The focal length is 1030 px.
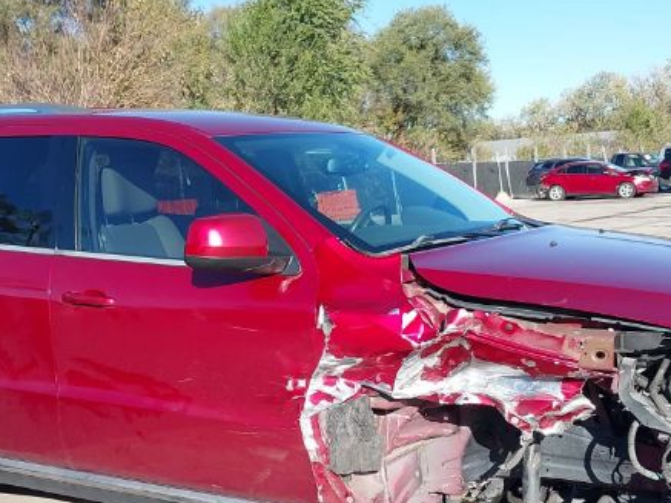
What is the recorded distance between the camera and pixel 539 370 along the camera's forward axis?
3386 mm

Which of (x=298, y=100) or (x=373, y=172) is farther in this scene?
(x=298, y=100)

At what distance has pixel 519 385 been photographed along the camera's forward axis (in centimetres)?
344

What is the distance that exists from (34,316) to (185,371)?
0.77 meters

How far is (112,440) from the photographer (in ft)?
13.2

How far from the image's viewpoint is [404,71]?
2210 inches

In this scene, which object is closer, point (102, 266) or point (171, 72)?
point (102, 266)

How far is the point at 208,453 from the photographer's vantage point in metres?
3.78

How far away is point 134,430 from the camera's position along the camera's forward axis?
3949 millimetres

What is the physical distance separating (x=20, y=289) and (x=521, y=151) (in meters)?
55.9

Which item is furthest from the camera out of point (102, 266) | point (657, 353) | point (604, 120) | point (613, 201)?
point (604, 120)

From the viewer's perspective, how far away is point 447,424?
155 inches

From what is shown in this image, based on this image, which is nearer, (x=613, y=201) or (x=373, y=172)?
(x=373, y=172)

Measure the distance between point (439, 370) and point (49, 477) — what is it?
1807 mm

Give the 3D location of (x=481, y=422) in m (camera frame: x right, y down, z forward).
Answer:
(0.56, 0.66, 3.94)

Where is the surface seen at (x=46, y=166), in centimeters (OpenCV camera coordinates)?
(-120, -35, 432)

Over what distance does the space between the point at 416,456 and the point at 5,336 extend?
1.77m

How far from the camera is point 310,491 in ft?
11.8

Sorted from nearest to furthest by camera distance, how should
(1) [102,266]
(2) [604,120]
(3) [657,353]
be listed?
1. (3) [657,353]
2. (1) [102,266]
3. (2) [604,120]

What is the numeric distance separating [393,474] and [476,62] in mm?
54948

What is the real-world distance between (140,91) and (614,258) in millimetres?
21848

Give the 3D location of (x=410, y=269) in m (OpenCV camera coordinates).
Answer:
(0.26, 0.06, 3.55)

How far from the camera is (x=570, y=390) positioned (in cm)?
339
